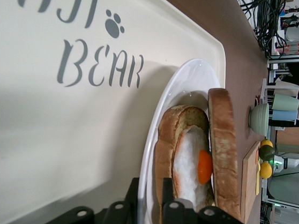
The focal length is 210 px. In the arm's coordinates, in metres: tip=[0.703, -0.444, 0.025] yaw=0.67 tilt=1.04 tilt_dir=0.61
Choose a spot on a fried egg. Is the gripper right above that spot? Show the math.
Fried egg: pixel (204, 165)
Spot straight below the gripper: (129, 183)
Gap right in the image ≈ 0.051 m
Gap up in the image ≈ 0.007 m
Image right, in the arm's axes = (cos(yaw), sin(yaw)) = (cos(0.67), sin(0.67)) = (0.784, 0.621)
Image up, in the arm's axes = (-sin(yaw), cos(yaw)) = (-0.621, 0.784)
Move = gap right × image right + gap up × image up = 0.051 × (0.784, 0.621) + 0.007 × (-0.621, 0.784) = (0.036, 0.037) m
Target = tip + move = (0.703, -0.444) + (0.036, 0.037) = (0.739, -0.407) m
Length of the move = √(0.036² + 0.037²) = 0.052 m
Lined up (within 0.02 m)? 0.052 ≥ 0.02, so no
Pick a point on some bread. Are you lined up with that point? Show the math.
Bread: pixel (224, 151)
Spot straight below the gripper: (129, 183)
Gap right in the image ≈ 0.035 m
Gap up in the image ≈ 0.028 m
Image right, in the arm's axes = (cos(yaw), sin(yaw)) = (cos(0.67), sin(0.67)) = (0.784, 0.621)
Image up, in the arm's axes = (-sin(yaw), cos(yaw)) = (-0.621, 0.784)
Move = gap right × image right + gap up × image up = 0.035 × (0.784, 0.621) + 0.028 × (-0.621, 0.784) = (0.010, 0.044) m
Target = tip + move = (0.703, -0.444) + (0.010, 0.044) = (0.713, -0.400) m
Length of the move = √(0.010² + 0.044²) = 0.045 m
Lined up (within 0.02 m)? 0.045 ≥ 0.02, so no
